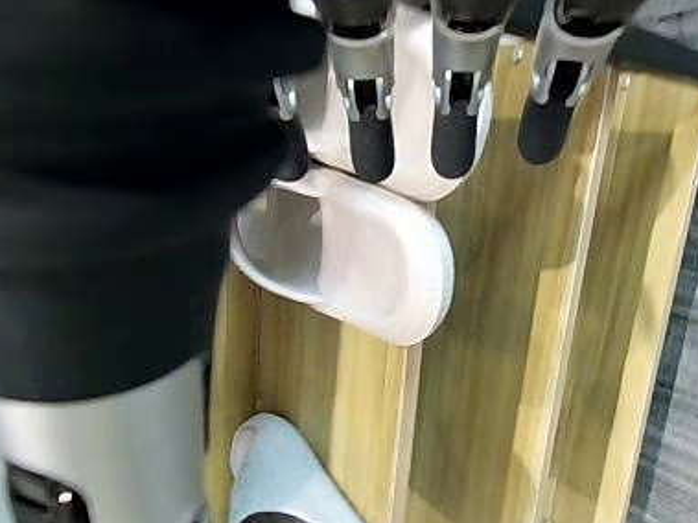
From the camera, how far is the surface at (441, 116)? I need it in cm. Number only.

17.2

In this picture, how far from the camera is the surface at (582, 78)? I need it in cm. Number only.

15.2

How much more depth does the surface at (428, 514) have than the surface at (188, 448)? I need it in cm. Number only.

51.3

